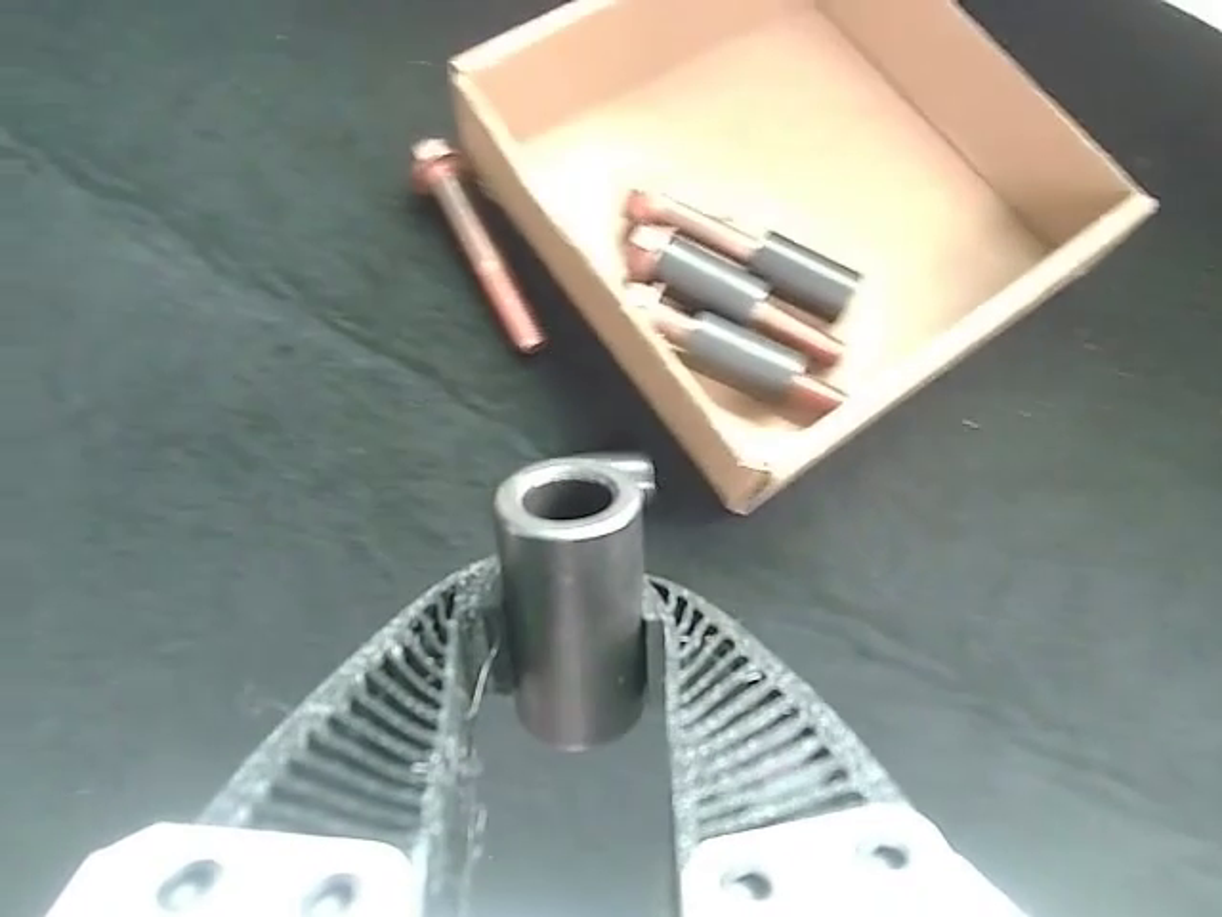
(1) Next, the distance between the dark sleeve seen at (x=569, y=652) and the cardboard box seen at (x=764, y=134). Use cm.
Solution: 27.0
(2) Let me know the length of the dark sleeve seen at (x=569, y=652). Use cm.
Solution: 4.3
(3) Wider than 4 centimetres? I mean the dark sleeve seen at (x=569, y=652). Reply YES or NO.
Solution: NO
